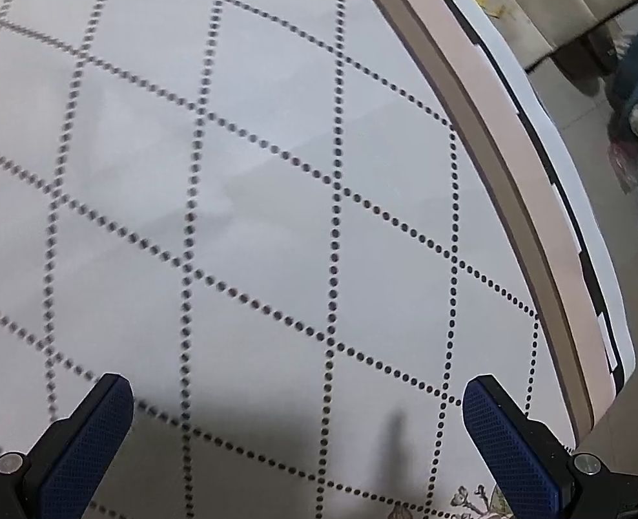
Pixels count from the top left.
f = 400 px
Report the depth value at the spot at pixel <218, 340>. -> Approximately 14.5 centimeters.
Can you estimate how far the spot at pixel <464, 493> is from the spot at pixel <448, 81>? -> Approximately 20.9 centimeters.
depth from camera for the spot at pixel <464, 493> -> Approximately 17.1 centimeters.
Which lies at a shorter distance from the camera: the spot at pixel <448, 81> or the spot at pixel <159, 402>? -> The spot at pixel <159, 402>.
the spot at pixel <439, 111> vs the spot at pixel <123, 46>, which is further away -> The spot at pixel <439, 111>.
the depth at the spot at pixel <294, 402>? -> Approximately 15.1 centimeters.
